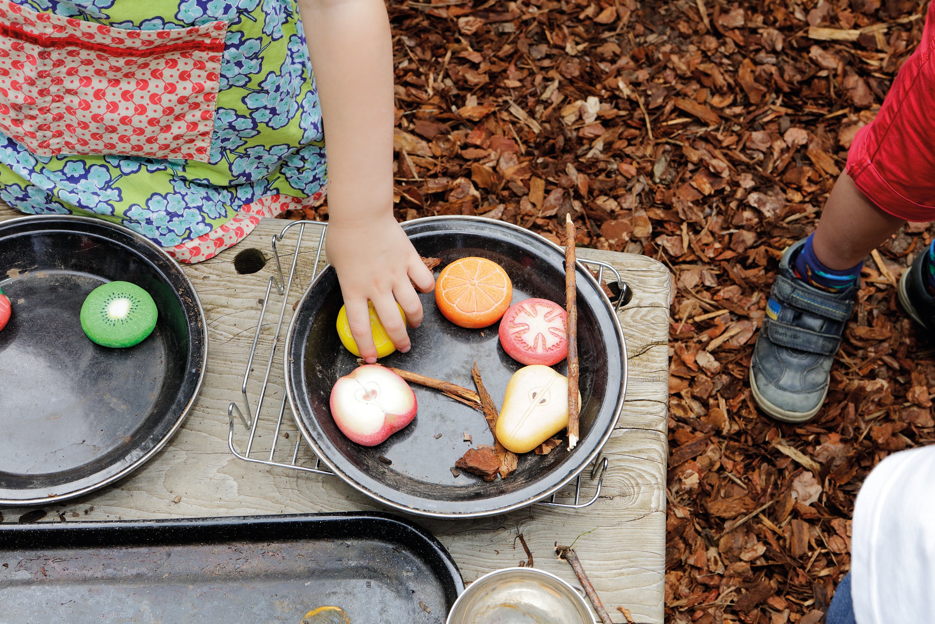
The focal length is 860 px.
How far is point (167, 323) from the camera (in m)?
0.74
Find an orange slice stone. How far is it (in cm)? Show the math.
Location: (473, 292)
Edges: (435, 293), (512, 291)
Size in the image = √((512 - 435)² + (293 - 291)²) = 77 px
True size ≈ 6.5 cm
Depth = focal length · true size / size in the image = 860 · 6.5 / 77 = 72.6 cm
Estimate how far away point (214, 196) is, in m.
0.81
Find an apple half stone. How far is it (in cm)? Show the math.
Location: (372, 404)
Edges: (331, 410), (415, 399)
Size in the image = √((415 - 331)² + (410 - 399)²) = 85 px
True size ≈ 6.5 cm
Depth = focal length · true size / size in the image = 860 · 6.5 / 85 = 65.8 cm
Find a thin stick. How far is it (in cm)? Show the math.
Location: (572, 327)
Edges: (569, 213), (572, 447)
Size in the image = √((572 - 569)² + (447 - 213)²) = 234 px
True size ≈ 18.9 cm
Depth = focal length · true size / size in the image = 860 · 18.9 / 234 = 69.5 cm
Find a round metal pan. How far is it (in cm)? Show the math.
Location: (454, 362)
Edges: (303, 432), (617, 323)
Size in the image = √((617 - 303)² + (432 - 323)²) = 332 px
True size ≈ 26.6 cm
Depth = focal length · true size / size in the image = 860 · 26.6 / 332 = 68.9 cm
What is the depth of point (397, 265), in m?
0.66
